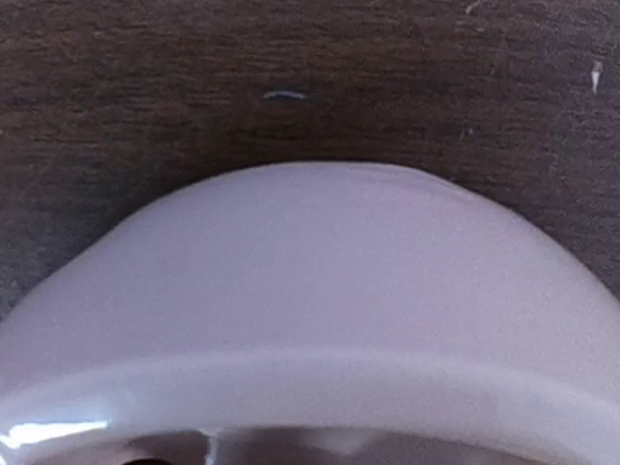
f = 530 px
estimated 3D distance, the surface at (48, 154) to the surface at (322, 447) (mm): 78
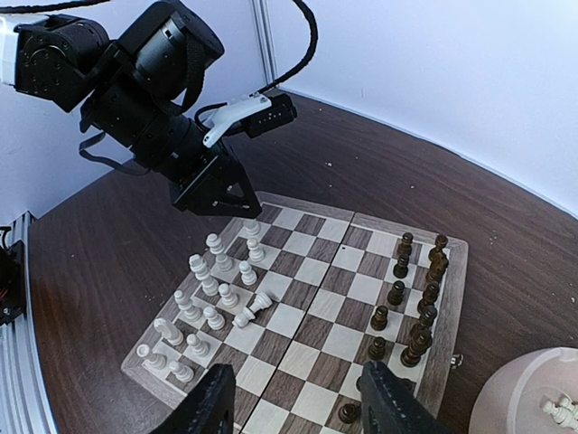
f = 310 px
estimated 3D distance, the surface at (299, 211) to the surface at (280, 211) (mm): 24
